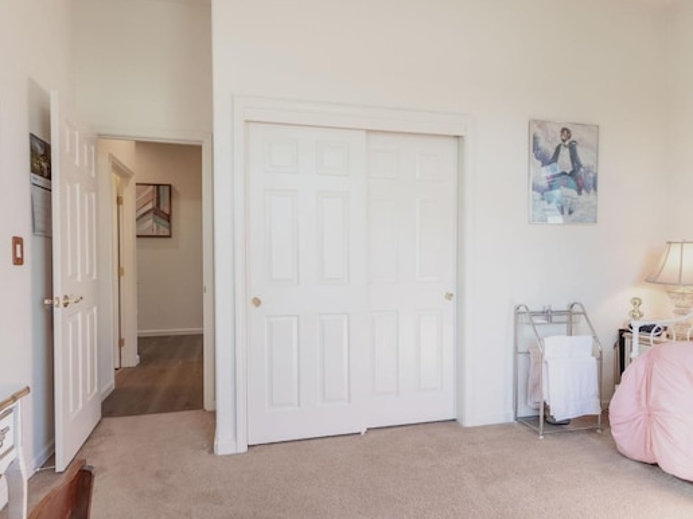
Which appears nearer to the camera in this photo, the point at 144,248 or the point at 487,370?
the point at 487,370

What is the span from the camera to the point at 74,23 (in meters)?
2.87

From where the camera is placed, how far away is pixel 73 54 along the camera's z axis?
286 centimetres

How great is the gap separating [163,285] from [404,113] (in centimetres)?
465

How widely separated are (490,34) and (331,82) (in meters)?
1.26

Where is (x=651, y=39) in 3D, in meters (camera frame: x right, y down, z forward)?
(2.42, -1.76, 3.42)

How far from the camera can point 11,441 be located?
3.54ft

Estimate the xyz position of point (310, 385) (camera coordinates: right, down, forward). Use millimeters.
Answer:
(-246, 826, 2669)

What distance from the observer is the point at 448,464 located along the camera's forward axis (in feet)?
7.87

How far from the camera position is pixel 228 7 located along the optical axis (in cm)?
242

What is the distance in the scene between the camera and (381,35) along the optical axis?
2724 mm

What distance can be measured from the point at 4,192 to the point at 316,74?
1871mm

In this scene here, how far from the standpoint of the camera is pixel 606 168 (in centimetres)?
330

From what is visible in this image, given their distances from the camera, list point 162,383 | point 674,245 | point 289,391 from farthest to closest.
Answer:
1. point 162,383
2. point 674,245
3. point 289,391

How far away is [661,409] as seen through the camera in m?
2.31

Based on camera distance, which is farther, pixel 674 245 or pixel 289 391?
pixel 674 245

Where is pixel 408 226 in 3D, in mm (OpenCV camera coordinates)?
(428, -233, 2919)

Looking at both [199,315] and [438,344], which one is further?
[199,315]

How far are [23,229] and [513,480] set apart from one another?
2.98 metres

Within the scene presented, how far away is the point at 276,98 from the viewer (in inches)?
99.2

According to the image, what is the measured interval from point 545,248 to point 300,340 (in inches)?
76.7

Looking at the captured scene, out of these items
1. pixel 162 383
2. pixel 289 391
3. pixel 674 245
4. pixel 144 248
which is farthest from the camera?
pixel 144 248

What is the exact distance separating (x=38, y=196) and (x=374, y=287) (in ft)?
7.12
